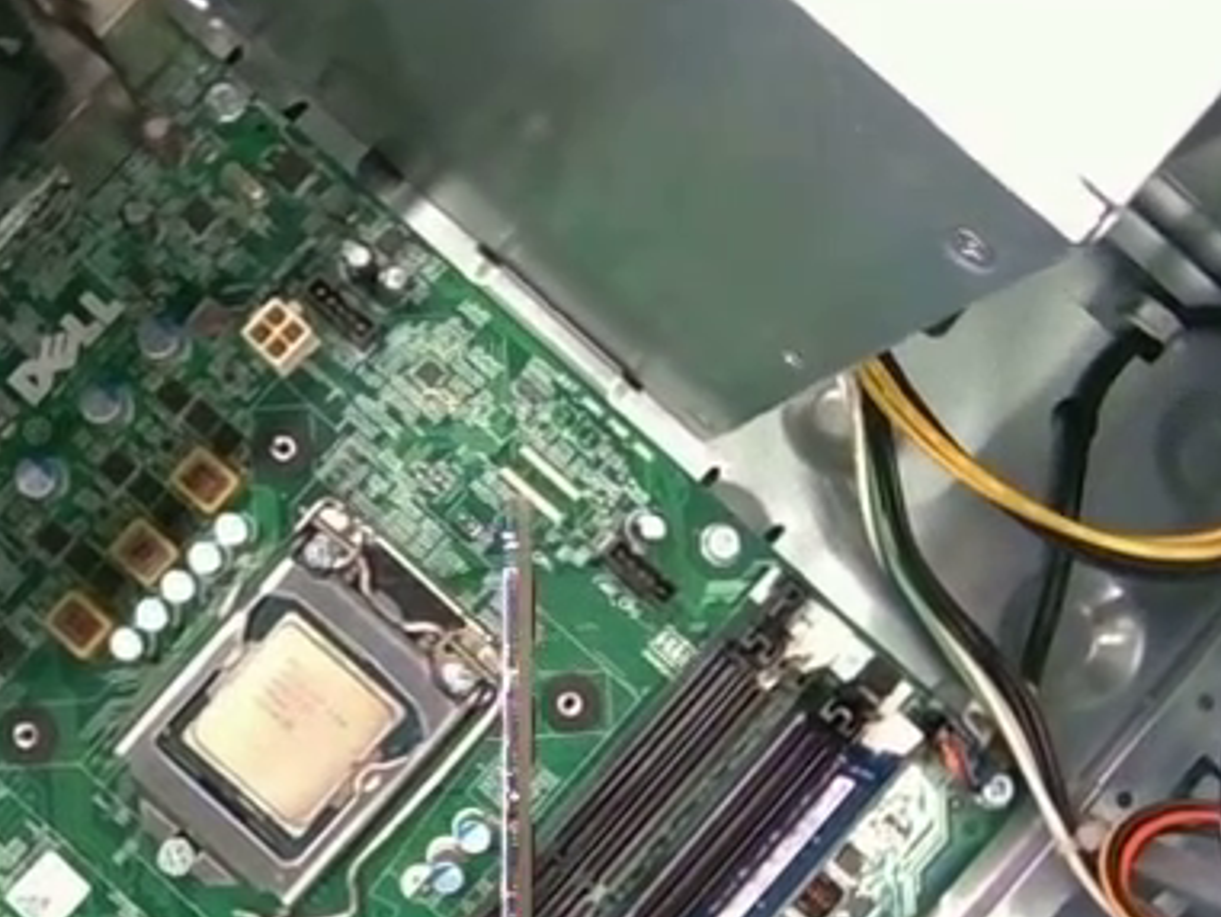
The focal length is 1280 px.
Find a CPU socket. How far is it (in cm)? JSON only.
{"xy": [341, 690], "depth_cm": 24.3}
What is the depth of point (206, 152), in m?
0.255
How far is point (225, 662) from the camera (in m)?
0.243
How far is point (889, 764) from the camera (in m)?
0.222
